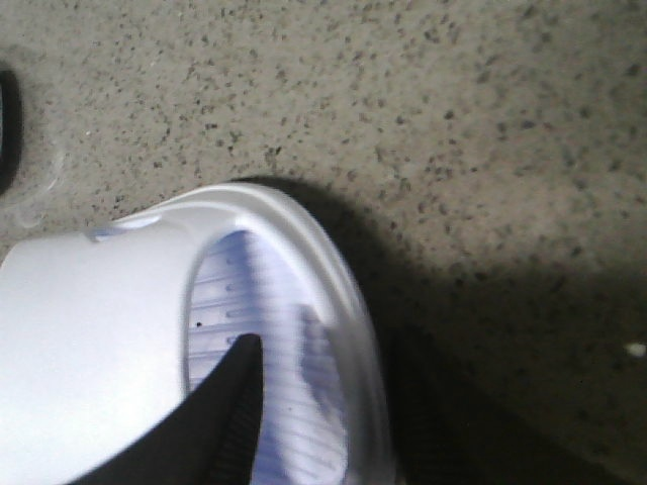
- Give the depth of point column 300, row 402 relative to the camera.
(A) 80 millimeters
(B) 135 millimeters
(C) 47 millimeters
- B
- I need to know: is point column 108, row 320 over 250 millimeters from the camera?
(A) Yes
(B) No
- B
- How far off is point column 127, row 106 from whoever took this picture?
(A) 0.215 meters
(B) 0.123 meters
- A
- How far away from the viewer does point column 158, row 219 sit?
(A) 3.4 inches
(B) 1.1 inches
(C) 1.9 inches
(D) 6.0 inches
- D
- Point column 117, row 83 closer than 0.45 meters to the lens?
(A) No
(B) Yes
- B
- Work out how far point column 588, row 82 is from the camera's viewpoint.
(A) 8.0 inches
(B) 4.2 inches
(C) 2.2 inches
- B
